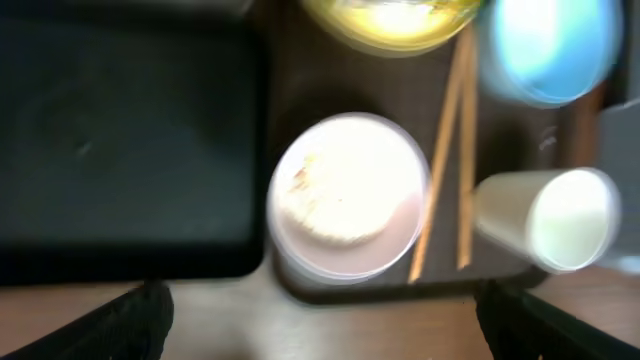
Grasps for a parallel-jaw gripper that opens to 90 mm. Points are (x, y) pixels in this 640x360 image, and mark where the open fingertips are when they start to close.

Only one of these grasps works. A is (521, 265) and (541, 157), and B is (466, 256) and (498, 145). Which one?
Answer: A

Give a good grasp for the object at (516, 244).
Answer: [[528, 266], [553, 160]]

